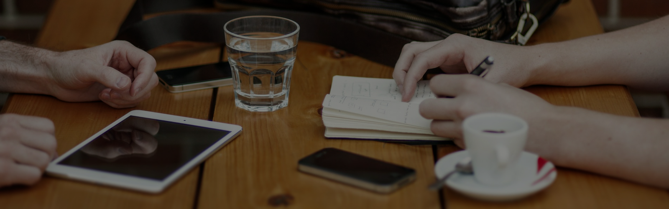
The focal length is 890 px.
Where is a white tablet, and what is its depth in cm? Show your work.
Pixel: (144, 151)
Edge pixels: (46, 171), (240, 131)
Size in the image = √((240 - 46)² + (171 - 131)²) = 198 px
Physical size ≈ 20.6 cm
Depth = focal length × physical size / size in the image = 890 × 20.6 / 198 = 92.6 cm
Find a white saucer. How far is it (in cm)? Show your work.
Pixel: (514, 190)
Edge pixels: (437, 177), (555, 178)
Size in the image = √((555 - 437)² + (178 - 177)²) = 118 px
Physical size ≈ 11.0 cm
Depth = focal length × physical size / size in the image = 890 × 11.0 / 118 = 83.0 cm
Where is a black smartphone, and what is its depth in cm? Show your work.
Pixel: (356, 169)
Edge pixels: (300, 160), (413, 180)
Size in the image = √((413 - 300)² + (180 - 160)²) = 115 px
Physical size ≈ 11.3 cm
Depth = focal length × physical size / size in the image = 890 × 11.3 / 115 = 87.5 cm
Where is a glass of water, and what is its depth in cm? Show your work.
Pixel: (261, 60)
Edge pixels: (261, 16), (261, 111)
Size in the image = 111 - 16 = 95 px
Physical size ≈ 11.2 cm
Depth = focal length × physical size / size in the image = 890 × 11.2 / 95 = 104.9 cm
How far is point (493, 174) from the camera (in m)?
0.818
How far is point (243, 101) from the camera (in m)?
1.067
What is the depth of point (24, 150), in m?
0.861
